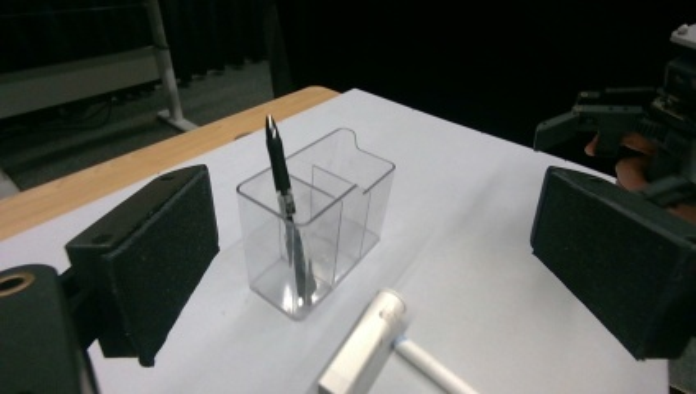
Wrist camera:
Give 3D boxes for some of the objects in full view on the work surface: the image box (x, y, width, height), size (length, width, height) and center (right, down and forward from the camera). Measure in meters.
1. clear plastic pen holder: [238, 128, 158, 192]; [0.133, 0.071, 0.101]; [-0.021, 0.019, 0.299] m

